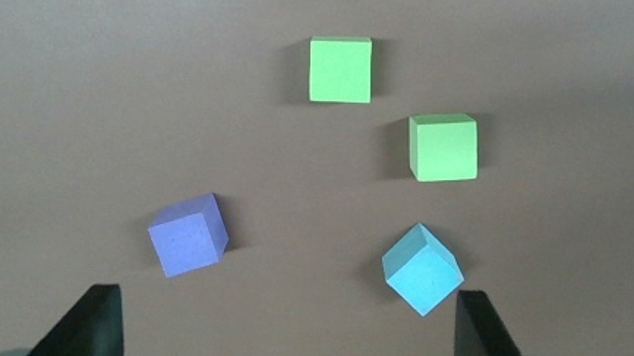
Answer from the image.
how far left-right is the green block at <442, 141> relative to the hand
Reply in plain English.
Taken left-right from the claw, the green block at <442, 141> is located 12.8 cm right.
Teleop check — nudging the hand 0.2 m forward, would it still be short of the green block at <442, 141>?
yes
